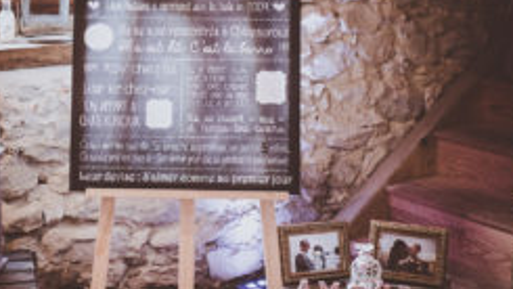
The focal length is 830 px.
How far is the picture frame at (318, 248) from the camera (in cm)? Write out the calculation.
Opposite edges: (280, 252), (349, 252)
Real span ≈ 23.0 cm
Span in the image = 349 - 280 = 69 px
Distance = focal length · real span / span in the image = 830 · 23.0 / 69 = 276.7 cm
